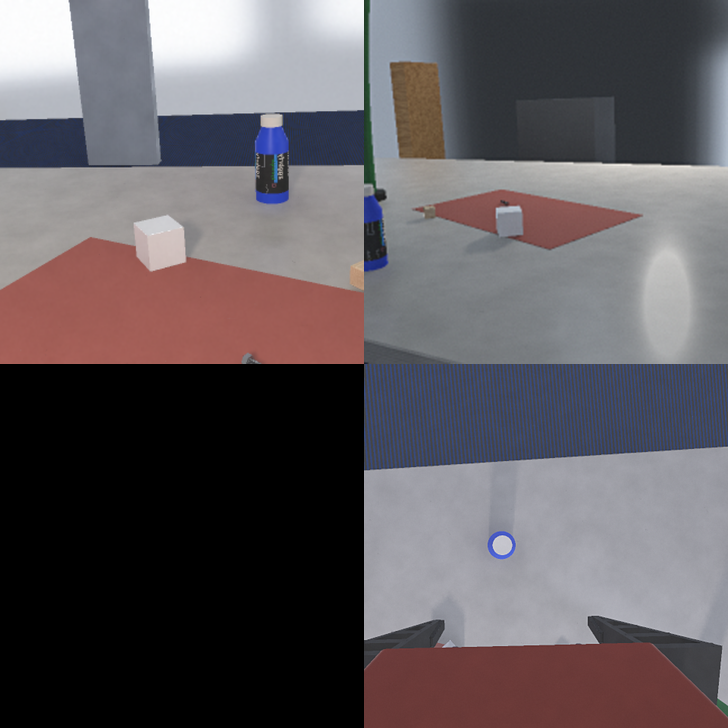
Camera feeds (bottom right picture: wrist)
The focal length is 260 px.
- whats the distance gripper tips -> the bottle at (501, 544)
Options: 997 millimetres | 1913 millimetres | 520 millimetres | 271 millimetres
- 271 millimetres
